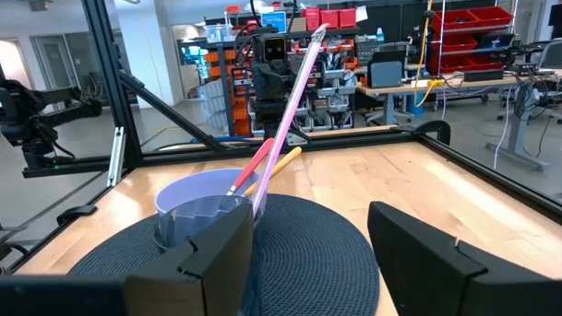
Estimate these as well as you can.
From the camera, how far is point 223,38? 3.13 m
From the camera, how far is point 357,155? 0.71 m
From the camera, how far is point 8,183? 3.15 m
From the camera, how far is point 231,127? 2.80 m
From the camera, how far is point 277,34? 0.61 m
From the camera, how far is point 559,195? 2.03 m
what's the real distance point 8,183 to point 231,127 2.52 m
